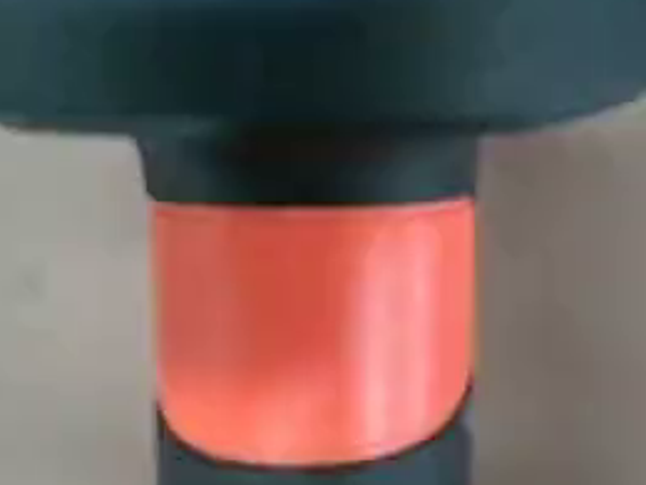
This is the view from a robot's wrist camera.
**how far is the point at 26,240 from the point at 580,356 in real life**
143mm

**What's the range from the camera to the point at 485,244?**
237mm

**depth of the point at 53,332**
254mm

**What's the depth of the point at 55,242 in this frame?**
248mm

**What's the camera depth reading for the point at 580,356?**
240mm

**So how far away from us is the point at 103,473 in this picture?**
261mm

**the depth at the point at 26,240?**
249mm

